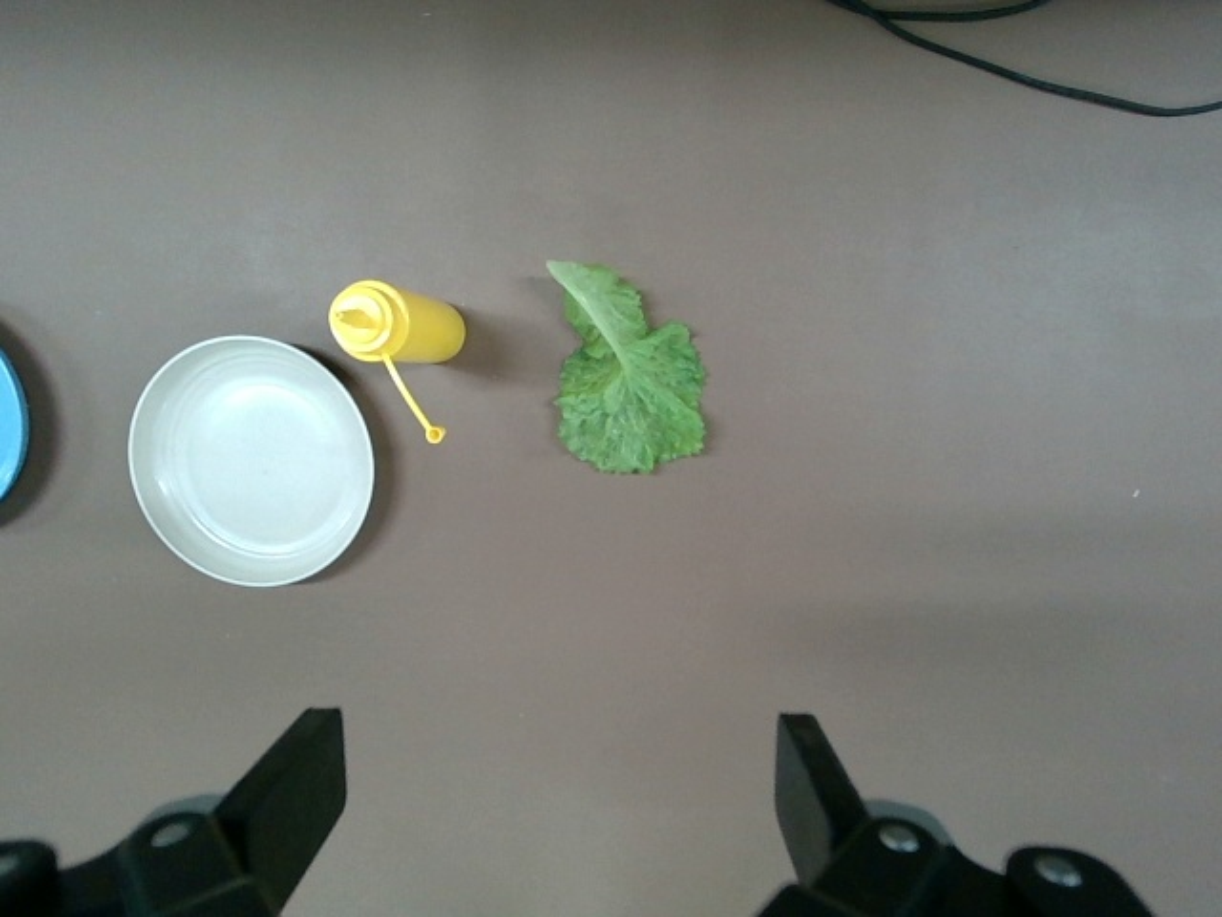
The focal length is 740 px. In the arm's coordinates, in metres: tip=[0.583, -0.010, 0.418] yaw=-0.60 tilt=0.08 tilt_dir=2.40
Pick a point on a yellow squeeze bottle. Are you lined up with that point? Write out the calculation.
Yellow squeeze bottle: at (398, 325)
Going straight down, the gripper lands at: (637, 481)
Offset right in the picture ~ -0.134 m
Offset up in the picture ~ 0.112 m
Picture right, in the arm's axes = (cos(yaw), sin(yaw)) = (cos(-0.60), sin(-0.60)) = (0.825, -0.565)
Picture up, in the arm's axes = (-sin(yaw), cos(yaw)) = (0.565, 0.825)
Move = offset right * picture right + offset up * picture up = -0.134 * (0.825, -0.565) + 0.112 * (0.565, 0.825) = (-0.047, 0.168) m
Target = tip + move = (0.583, -0.010) + (-0.047, 0.168) = (0.536, 0.158) m
Distance to move = sqrt((-0.047)**2 + 0.168**2) = 0.174 m
Lined up (within 0.02 m)? 0.174 >= 0.02, so no
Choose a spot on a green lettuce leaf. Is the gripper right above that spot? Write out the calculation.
Green lettuce leaf: at (629, 379)
Going straight down, the gripper lands at: (637, 481)
Offset right in the picture ~ -0.004 m
Offset up in the picture ~ 0.078 m
Picture right, in the arm's axes = (cos(yaw), sin(yaw)) = (cos(-0.60), sin(-0.60)) = (0.825, -0.565)
Picture up, in the arm's axes = (-sin(yaw), cos(yaw)) = (0.565, 0.825)
Move = offset right * picture right + offset up * picture up = -0.004 * (0.825, -0.565) + 0.078 * (0.565, 0.825) = (0.041, 0.067) m
Target = tip + move = (0.583, -0.010) + (0.041, 0.067) = (0.624, 0.057) m
Distance to move = sqrt(0.041**2 + 0.067**2) = 0.079 m
Lined up (within 0.02 m)? 0.079 >= 0.02, so no
